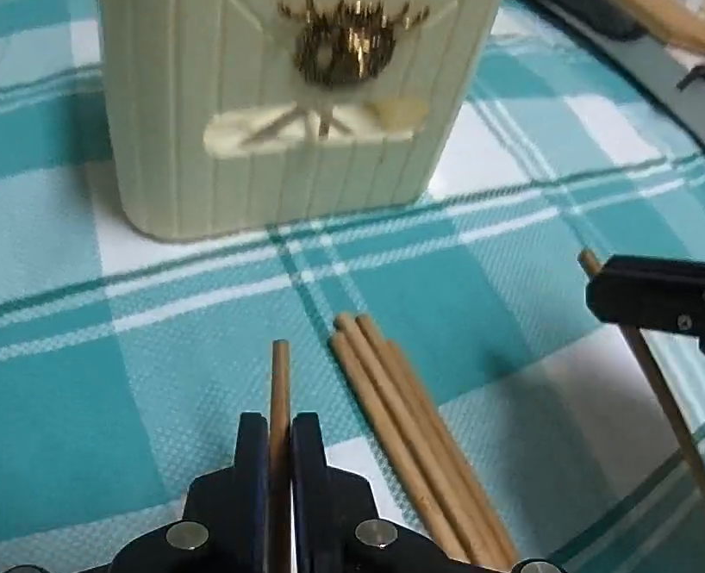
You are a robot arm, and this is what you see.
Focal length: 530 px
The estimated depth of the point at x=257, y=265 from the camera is 8.8 in.
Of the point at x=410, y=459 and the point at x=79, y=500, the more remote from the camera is the point at x=410, y=459.
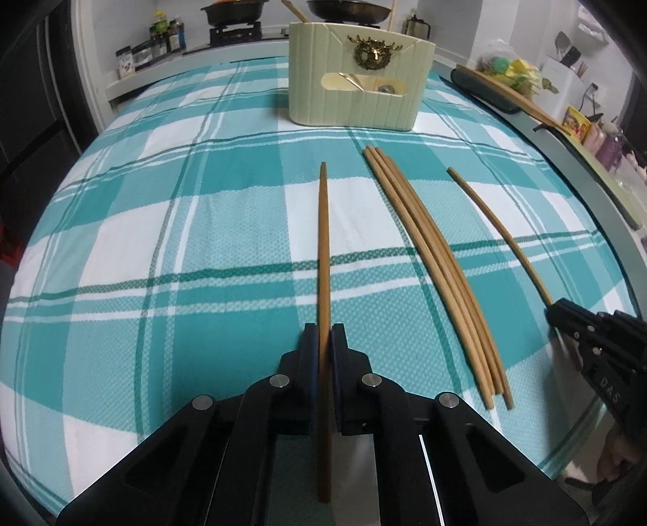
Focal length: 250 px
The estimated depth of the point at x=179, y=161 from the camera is 8.1 in.
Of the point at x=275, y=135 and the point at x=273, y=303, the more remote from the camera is the point at x=275, y=135.
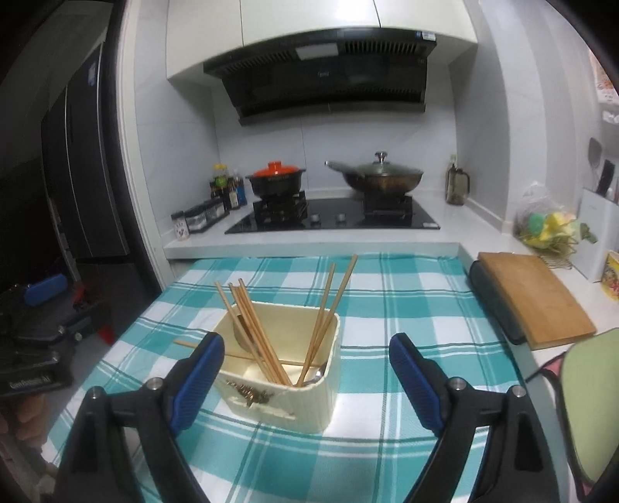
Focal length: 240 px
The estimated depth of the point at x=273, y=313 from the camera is 13.0 in.
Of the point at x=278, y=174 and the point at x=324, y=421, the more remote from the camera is the point at x=278, y=174.
